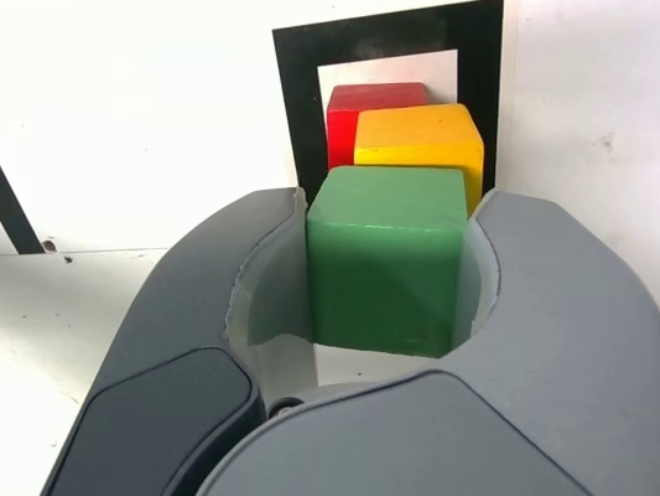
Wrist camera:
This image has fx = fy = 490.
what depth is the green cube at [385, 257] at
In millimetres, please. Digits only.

114

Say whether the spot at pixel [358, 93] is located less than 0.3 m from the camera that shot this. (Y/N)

Y

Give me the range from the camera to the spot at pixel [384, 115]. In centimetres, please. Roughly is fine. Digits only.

17

